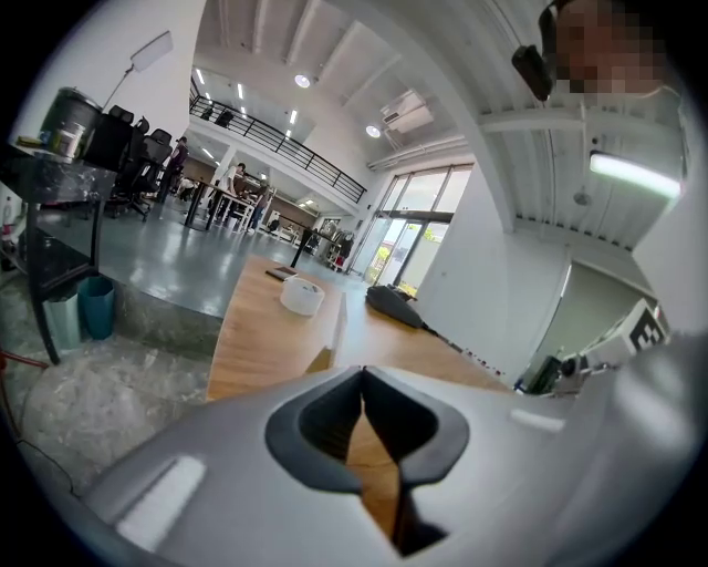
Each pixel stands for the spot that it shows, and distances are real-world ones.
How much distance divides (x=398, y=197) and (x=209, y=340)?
5.94 meters

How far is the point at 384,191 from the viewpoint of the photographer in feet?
17.98

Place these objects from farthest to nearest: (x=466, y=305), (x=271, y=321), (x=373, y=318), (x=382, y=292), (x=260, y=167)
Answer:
(x=260, y=167)
(x=466, y=305)
(x=382, y=292)
(x=373, y=318)
(x=271, y=321)

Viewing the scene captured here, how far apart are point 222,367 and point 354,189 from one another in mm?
6915

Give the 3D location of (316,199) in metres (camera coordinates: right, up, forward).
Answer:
(-1.478, 3.093, 5.694)

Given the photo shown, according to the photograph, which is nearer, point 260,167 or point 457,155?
point 457,155

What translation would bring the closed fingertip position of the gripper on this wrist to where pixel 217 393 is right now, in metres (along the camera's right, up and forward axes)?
(-0.152, -0.060, 0.014)

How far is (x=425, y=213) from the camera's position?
13.900 ft

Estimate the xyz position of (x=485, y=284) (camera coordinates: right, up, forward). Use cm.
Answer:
(224.6, -0.7, 251.8)

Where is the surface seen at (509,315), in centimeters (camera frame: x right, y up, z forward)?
(241.3, -49.8, 208.5)

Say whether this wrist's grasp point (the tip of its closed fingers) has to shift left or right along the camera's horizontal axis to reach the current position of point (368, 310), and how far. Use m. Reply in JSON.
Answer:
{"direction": "right", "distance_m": 0.049}

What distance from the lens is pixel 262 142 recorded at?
385.2 cm

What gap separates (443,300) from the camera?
10.073 ft

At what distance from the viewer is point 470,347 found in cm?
241.2

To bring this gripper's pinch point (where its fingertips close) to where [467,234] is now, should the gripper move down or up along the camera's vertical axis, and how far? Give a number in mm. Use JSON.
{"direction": "up", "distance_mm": 1065}

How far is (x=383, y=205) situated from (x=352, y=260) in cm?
232.7

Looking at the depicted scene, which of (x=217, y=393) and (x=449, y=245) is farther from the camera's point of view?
(x=449, y=245)

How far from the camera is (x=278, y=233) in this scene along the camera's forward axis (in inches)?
198.69

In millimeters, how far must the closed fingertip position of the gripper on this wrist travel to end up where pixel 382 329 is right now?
521

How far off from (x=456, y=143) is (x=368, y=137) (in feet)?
10.30

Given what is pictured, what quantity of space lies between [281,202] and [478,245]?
5.76 m

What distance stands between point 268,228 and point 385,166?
470.0 centimetres

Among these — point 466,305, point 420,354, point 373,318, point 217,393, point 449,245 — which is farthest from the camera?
point 449,245

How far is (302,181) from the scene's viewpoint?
4883 mm

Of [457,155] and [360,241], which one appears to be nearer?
[457,155]

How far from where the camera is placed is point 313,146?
4.65m

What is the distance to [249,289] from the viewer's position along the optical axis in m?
0.38
